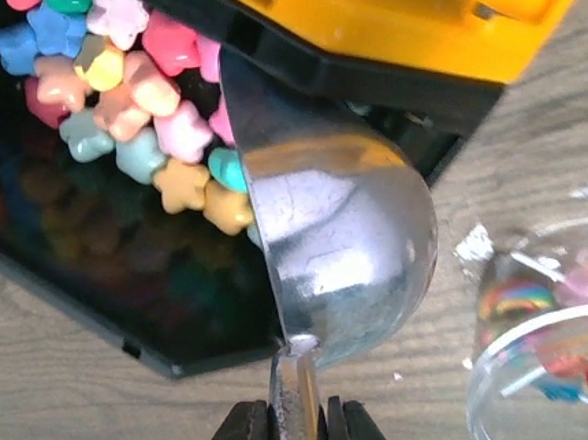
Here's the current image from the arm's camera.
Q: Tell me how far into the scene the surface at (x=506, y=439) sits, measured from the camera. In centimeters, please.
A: about 24.1 centimeters
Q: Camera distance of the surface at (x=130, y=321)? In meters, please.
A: about 0.175 meters
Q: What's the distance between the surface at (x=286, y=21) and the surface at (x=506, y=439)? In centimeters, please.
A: about 22.2 centimeters
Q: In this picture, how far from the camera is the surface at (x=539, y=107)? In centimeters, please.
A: about 17.0 centimeters
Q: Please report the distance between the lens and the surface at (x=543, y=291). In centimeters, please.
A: about 18.7 centimeters
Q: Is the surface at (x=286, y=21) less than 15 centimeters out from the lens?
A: yes
